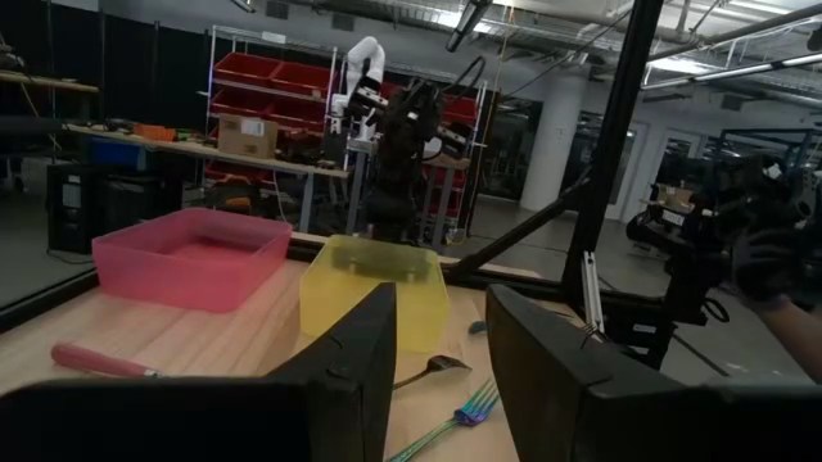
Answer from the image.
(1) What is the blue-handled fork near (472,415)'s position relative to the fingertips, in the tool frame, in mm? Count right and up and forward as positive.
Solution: 46, -251, 227
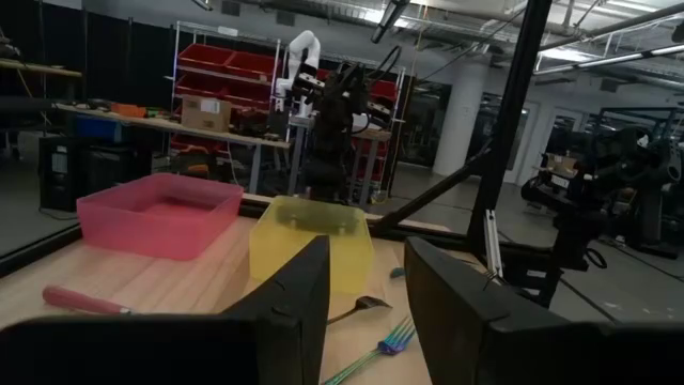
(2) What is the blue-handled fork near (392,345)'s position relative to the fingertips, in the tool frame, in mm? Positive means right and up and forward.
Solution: 46, -251, 227
